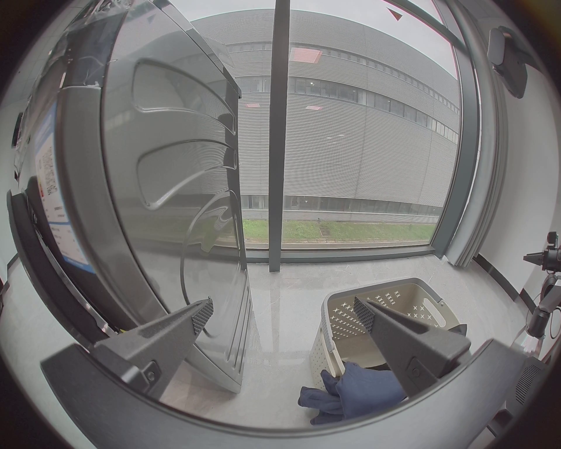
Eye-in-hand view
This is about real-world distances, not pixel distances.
Question: Quick check: how far is the spot at pixel (154, 297) from the spot at pixel (381, 109)?
Answer: 111.0cm.

Question: Point to a dark grey washing machine.
Answer: (175, 175)

